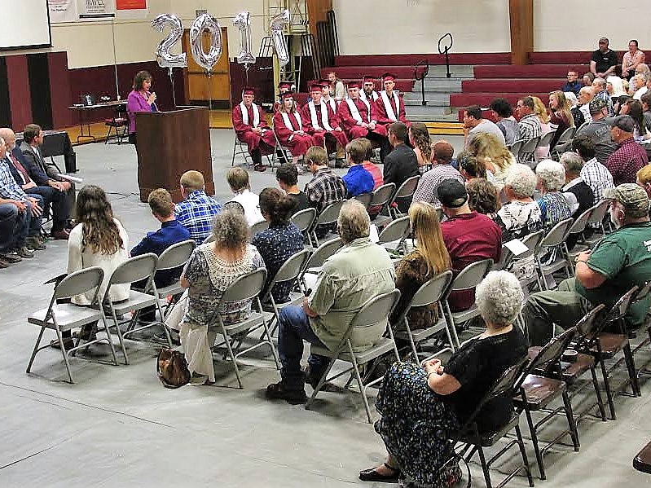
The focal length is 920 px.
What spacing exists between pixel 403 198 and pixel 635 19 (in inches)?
411

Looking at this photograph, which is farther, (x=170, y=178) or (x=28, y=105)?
(x=28, y=105)

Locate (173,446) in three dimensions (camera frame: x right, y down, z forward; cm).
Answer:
(-81, 109, 492)

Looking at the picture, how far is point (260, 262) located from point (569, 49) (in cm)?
1388

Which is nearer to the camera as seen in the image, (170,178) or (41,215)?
(41,215)

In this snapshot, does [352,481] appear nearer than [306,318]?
Yes

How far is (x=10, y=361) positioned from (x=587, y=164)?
488 cm

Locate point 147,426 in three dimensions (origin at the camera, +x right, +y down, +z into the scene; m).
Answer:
(-1.00, 1.03, 5.18)

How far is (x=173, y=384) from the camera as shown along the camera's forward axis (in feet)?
18.8

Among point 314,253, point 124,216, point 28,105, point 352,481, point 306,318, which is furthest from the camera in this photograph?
point 28,105

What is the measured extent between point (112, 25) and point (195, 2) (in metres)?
2.18

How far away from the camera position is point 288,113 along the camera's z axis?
13500mm

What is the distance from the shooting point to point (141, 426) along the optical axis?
519 cm

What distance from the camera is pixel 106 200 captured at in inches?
246

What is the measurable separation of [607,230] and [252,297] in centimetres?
423

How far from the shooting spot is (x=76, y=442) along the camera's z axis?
502 centimetres

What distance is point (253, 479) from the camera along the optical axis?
178 inches

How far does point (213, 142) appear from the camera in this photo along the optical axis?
16.6 metres

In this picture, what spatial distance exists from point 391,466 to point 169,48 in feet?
29.8

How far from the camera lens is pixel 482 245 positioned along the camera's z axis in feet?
19.2

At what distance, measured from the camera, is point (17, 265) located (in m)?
8.68

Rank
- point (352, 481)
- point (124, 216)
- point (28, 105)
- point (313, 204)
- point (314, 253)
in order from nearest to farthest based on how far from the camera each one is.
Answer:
point (352, 481) < point (314, 253) < point (313, 204) < point (124, 216) < point (28, 105)

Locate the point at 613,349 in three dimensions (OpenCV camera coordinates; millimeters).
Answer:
(1613, 588, 5134)
